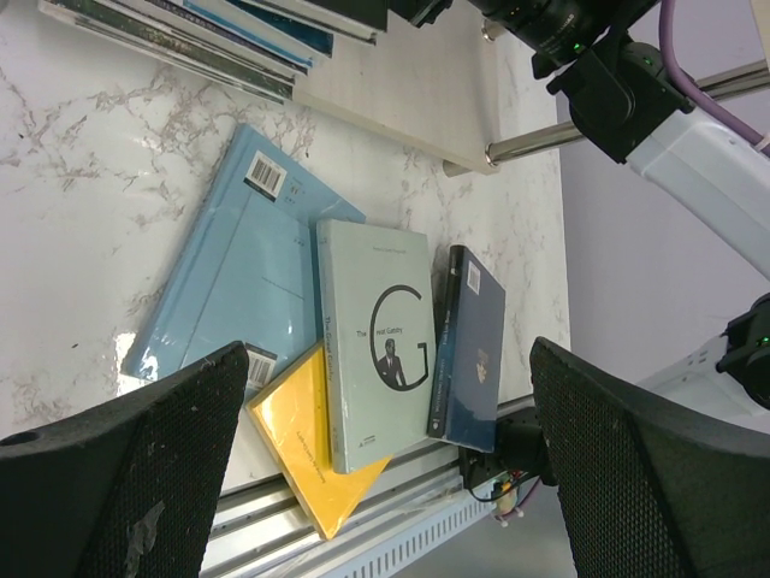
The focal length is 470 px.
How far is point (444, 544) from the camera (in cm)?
55.6
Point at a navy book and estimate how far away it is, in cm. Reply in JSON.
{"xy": [466, 382], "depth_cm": 52.8}
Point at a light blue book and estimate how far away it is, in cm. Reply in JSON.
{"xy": [244, 276], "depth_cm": 37.7}
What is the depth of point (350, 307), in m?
0.413
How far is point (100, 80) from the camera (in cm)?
32.0
